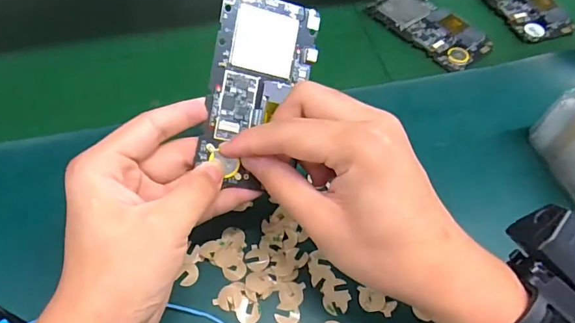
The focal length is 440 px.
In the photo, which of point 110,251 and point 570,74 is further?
point 570,74

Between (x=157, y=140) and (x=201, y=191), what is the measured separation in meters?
0.044

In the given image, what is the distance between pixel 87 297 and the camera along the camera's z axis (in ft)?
0.689

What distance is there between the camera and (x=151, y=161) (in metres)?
0.264

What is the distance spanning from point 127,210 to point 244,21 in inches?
5.72

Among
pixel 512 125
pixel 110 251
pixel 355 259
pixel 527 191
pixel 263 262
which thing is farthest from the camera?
pixel 512 125

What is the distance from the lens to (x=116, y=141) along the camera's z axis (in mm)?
241

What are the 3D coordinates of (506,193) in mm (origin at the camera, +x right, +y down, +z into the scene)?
(172, 26, 368)

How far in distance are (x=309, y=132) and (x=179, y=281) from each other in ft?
0.502

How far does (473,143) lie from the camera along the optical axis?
0.403 meters

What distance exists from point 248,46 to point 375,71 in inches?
8.02

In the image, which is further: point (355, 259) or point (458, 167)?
point (458, 167)

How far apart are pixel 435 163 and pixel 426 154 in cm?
1.1

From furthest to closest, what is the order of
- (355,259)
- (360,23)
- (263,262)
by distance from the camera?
1. (360,23)
2. (263,262)
3. (355,259)

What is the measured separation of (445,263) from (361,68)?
27.3 cm

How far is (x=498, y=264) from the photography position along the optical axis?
253 millimetres

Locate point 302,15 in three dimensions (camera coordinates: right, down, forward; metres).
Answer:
(0.009, -0.098, 0.303)

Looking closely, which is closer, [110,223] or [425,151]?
[110,223]

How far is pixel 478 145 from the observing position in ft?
1.314

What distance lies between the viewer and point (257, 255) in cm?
32.6

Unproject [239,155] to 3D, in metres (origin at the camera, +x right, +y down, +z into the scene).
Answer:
(-0.030, -0.003, 0.267)

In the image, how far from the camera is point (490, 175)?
38.3 cm

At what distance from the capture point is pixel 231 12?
0.286 m
